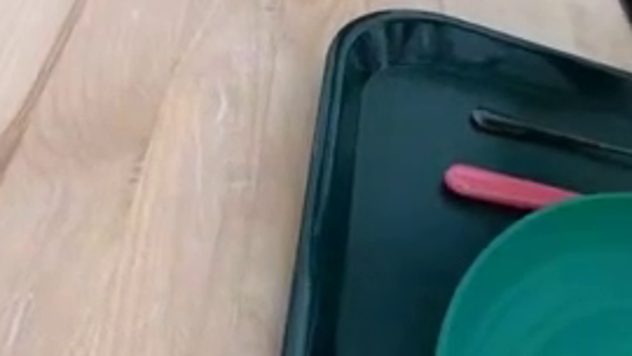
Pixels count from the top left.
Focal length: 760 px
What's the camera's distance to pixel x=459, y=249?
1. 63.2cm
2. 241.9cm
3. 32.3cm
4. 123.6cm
3. 32.3cm
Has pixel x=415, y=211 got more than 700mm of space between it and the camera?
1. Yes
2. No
2. No
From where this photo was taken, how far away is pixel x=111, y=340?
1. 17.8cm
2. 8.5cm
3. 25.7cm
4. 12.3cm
3. 25.7cm
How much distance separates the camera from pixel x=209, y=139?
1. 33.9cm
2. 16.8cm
1. 33.9cm
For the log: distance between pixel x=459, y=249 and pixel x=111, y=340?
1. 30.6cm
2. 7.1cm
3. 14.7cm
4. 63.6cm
3. 14.7cm
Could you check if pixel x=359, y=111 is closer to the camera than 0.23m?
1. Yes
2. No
2. No
